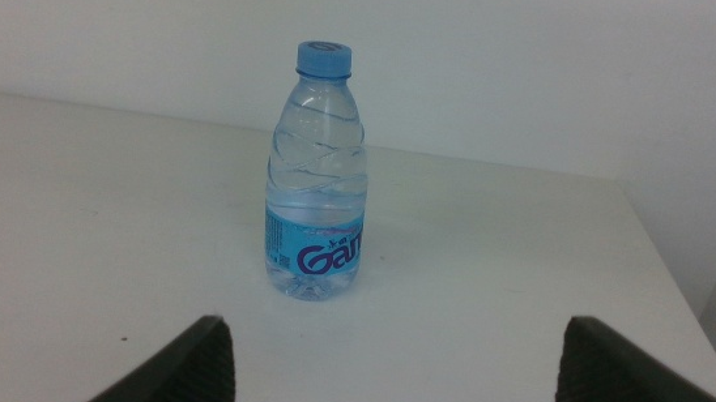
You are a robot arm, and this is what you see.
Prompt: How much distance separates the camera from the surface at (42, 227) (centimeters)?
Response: 45.6 cm.

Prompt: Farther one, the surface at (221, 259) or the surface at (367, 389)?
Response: The surface at (221, 259).

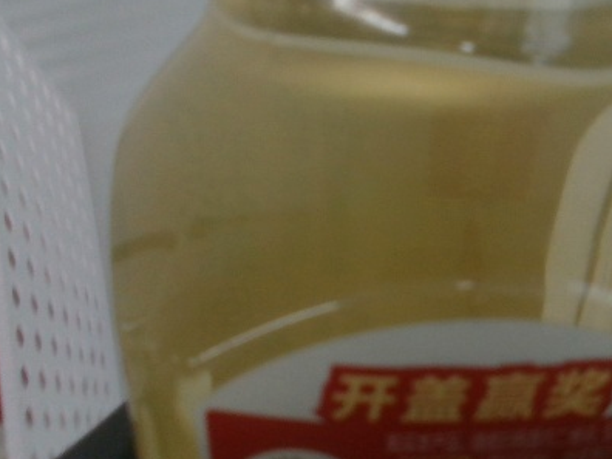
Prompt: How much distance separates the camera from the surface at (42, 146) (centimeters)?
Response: 32.7 cm.

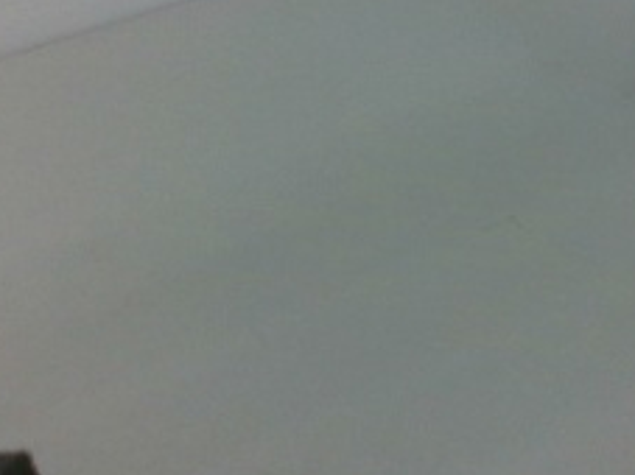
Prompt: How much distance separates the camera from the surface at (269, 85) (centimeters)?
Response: 58.3 cm.

